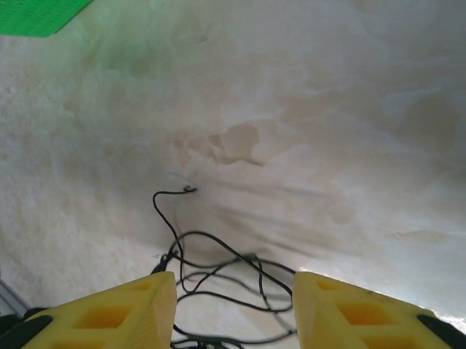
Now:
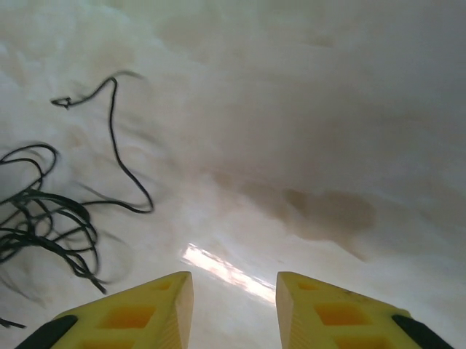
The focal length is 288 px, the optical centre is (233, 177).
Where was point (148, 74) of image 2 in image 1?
[132, 98]
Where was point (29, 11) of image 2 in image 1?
[79, 89]
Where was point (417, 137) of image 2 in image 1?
[264, 71]
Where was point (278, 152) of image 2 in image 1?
[199, 114]
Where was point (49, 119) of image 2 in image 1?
[96, 145]
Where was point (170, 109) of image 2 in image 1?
[146, 113]
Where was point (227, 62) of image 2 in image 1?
[164, 73]
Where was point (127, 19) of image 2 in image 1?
[118, 72]
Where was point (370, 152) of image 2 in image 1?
[243, 92]
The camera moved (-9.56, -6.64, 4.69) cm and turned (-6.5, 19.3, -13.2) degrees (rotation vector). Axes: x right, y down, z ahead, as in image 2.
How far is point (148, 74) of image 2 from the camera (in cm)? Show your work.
Same point in image 1: (132, 98)
Lens distortion: small
Without the rotation = (132, 98) rotated by (6.5, -19.3, 13.2) degrees = (28, 2)
Parallax in x = 28 - 148 = -120 px
Pixels from centre = 28 - 233 = -205 px
Depth = (focal length * move right - pixels from centre * move ahead) / parallax = (288 * (-9.56) - (-205) * 4.69) / (-120) = (-2753.28 - (-961.45)) / (-120) = -1791.83 / (-120) = 14.9 cm
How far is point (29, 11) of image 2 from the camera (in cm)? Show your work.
Same point in image 1: (79, 89)
Lens distortion: small
Without the rotation = (79, 89) rotated by (6.5, -19.3, 13.2) degrees = (-54, -40)
Parallax in x = -54 - 29 = -83 px
Pixels from centre = -54 - 233 = -287 px
Depth = (focal length * move right - pixels from centre * move ahead) / parallax = (288 * (-9.56) - (-287) * 4.69) / (-83) = (-2753.28 - (-1346.03)) / (-83) = -1407.25 / (-83) = 17.0 cm
